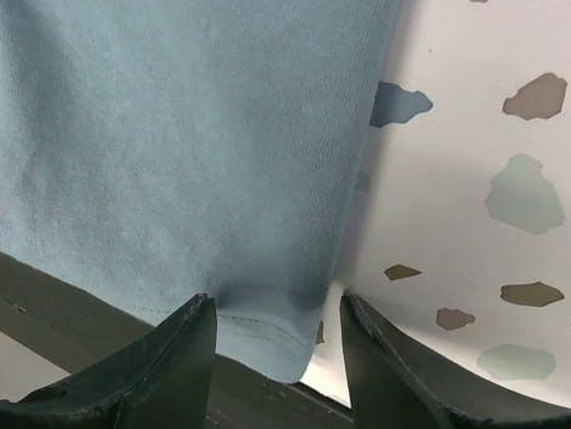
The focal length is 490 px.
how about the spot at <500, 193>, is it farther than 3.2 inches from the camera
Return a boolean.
True
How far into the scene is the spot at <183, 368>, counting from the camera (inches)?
Estimated at 3.9 inches.
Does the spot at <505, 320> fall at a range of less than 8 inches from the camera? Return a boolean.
True
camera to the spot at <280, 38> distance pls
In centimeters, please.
Its depth is about 10.4 centimeters.
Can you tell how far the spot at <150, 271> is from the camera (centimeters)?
The spot at <150, 271> sits about 16.1 centimeters away.
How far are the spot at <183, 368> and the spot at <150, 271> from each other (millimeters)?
roughly 68 millimeters
